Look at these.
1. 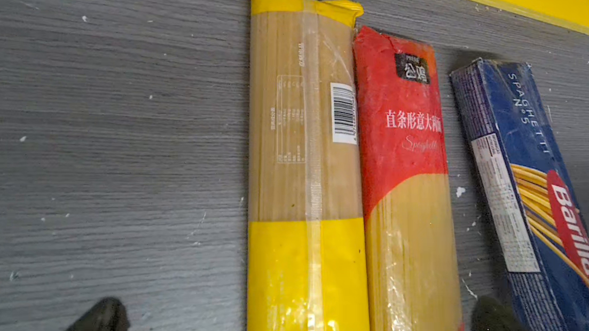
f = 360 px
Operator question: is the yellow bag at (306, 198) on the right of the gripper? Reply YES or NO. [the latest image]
YES.
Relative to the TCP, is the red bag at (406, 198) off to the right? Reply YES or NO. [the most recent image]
YES.
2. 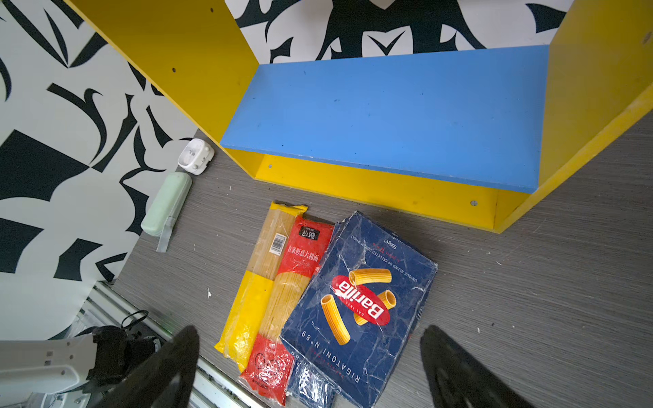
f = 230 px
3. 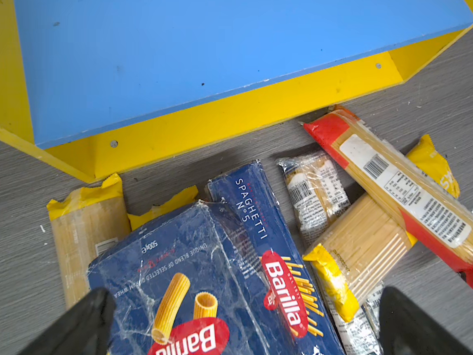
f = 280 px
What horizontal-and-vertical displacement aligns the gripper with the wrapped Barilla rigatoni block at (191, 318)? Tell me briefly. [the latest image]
Move 4.1 centimeters left and 14.6 centimeters down.
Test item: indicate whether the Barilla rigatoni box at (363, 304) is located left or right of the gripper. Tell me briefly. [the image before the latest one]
Hmm, right.
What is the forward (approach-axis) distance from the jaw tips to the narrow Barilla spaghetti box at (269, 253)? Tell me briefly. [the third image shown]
It's 16.0 centimeters.
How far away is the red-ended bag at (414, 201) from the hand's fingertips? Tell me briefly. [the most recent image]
It measures 31.5 centimeters.
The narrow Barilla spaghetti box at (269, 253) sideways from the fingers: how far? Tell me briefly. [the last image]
For the narrow Barilla spaghetti box at (269, 253): 3.3 centimeters right.
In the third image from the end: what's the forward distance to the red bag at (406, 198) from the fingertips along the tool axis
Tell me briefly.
It's 13.6 centimeters.
